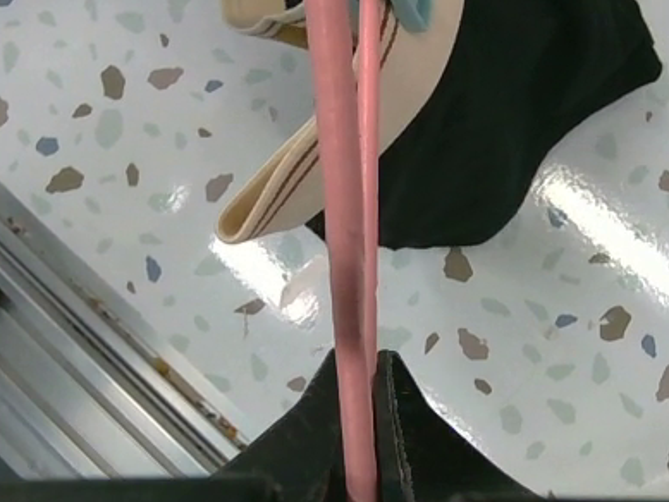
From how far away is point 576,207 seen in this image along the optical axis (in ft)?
1.145

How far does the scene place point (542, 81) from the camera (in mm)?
304

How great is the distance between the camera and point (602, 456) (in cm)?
33.9

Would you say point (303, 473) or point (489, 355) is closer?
point (303, 473)

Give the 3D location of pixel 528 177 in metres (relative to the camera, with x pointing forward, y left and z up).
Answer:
(0.342, -0.099, 0.037)

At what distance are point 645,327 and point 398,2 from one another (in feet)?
0.853

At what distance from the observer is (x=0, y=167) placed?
1.439ft

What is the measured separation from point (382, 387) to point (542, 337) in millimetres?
257

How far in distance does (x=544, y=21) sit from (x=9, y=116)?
32.9cm

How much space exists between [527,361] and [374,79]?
0.255m

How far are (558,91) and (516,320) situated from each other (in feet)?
0.393

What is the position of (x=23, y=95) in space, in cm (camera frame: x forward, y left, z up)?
(43.7, 19.4, 9.7)

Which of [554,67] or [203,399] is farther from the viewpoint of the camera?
[203,399]

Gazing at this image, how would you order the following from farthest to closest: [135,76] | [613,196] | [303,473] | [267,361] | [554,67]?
[135,76] > [267,361] > [613,196] > [554,67] > [303,473]

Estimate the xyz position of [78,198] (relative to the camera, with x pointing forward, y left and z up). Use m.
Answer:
(0.424, 0.156, 0.032)

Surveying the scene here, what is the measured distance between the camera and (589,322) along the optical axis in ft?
1.130

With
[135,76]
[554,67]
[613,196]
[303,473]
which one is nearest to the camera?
[303,473]

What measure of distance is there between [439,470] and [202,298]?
33.2 centimetres

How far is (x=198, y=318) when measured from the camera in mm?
400

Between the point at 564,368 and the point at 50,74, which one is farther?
the point at 50,74

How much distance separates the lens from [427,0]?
0.501 ft

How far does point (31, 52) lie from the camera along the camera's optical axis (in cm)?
43.6

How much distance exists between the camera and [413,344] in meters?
0.367
